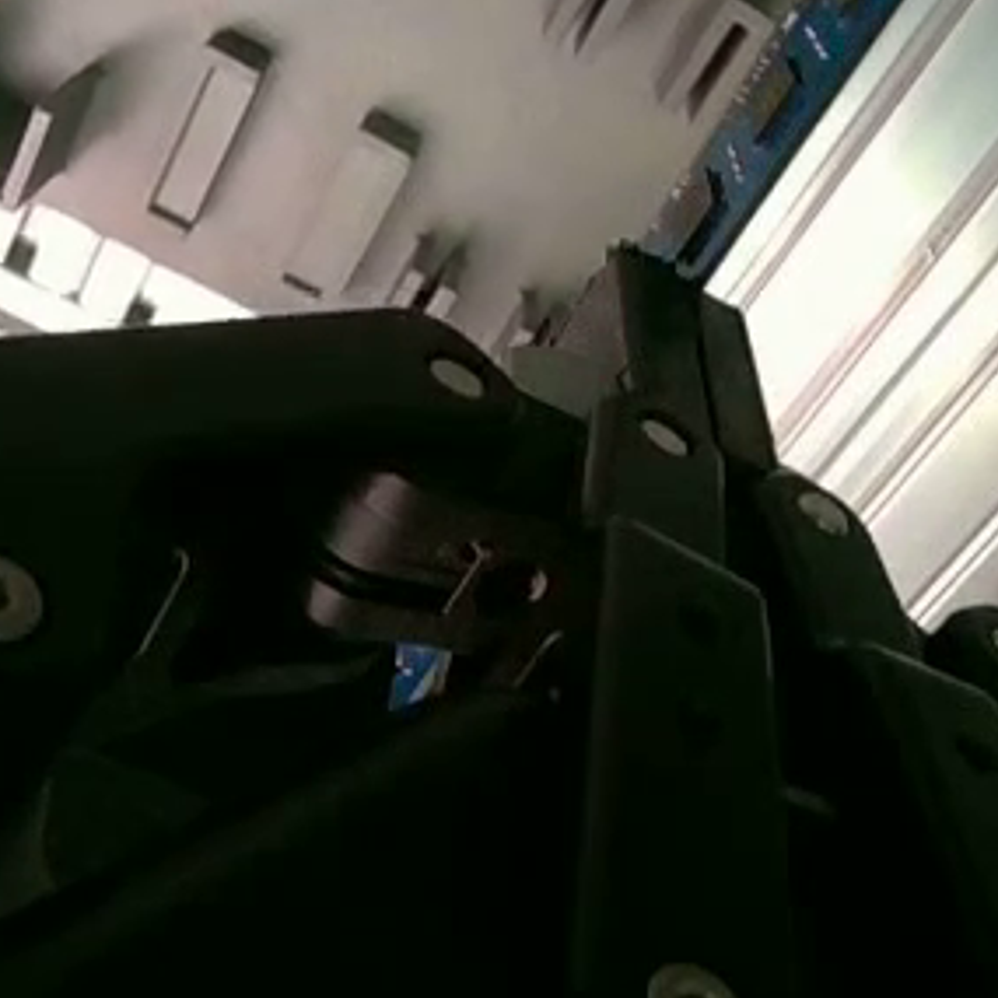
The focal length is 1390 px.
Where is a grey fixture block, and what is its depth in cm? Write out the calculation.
Location: (232, 57)
Edges: (179, 222), (244, 36)
Size in the image = √((244 - 179)² + (222 - 36)²) = 197 px
Actual size ≈ 5.7 cm
Depth = focal length × actual size / size in the image = 1390 × 5.7 / 197 = 40.2 cm
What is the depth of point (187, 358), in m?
0.102
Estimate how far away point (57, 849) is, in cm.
7.6
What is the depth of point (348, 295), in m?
0.423
